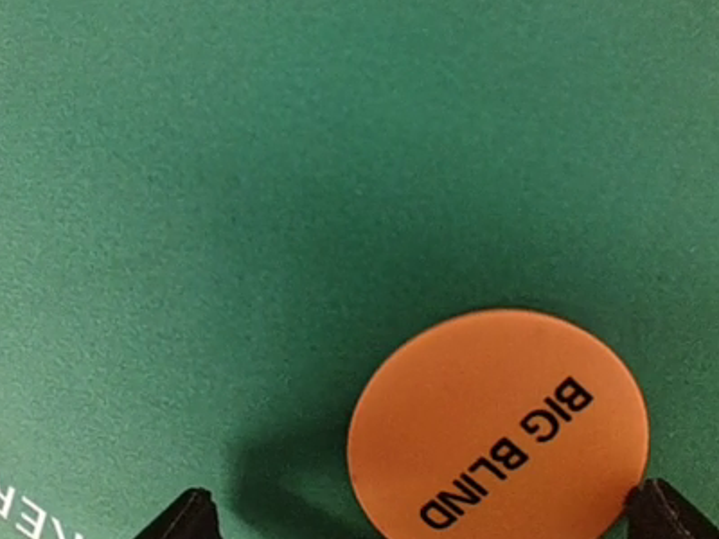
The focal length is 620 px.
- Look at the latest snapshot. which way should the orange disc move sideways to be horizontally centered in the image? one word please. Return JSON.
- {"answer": "left"}
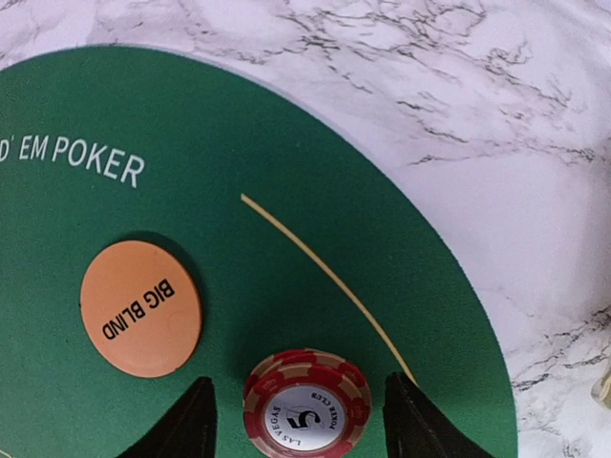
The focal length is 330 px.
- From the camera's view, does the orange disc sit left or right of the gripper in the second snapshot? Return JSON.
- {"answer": "left"}
